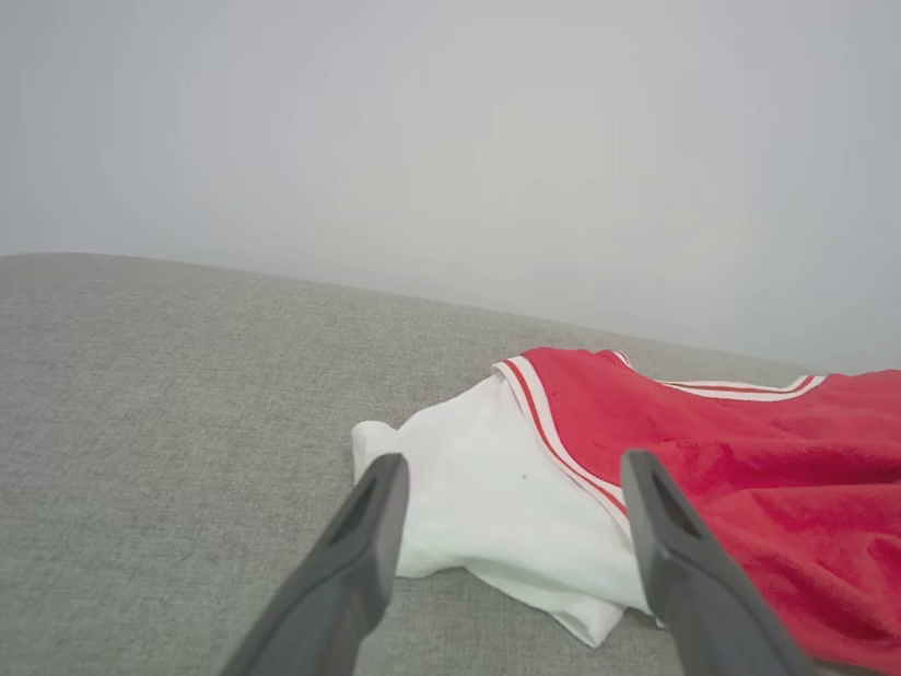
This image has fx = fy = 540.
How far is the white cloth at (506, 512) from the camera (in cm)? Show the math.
Actual span ≈ 6.3 cm
Edges: (425, 576), (562, 469)
Span in the image = √((562 - 425)² + (576 - 469)²) = 174 px
Depth = focal length · actual span / span in the image = 540 · 6.3 / 174 = 19.6 cm
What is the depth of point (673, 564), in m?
0.077
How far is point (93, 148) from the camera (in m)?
0.428
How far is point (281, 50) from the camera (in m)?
0.399
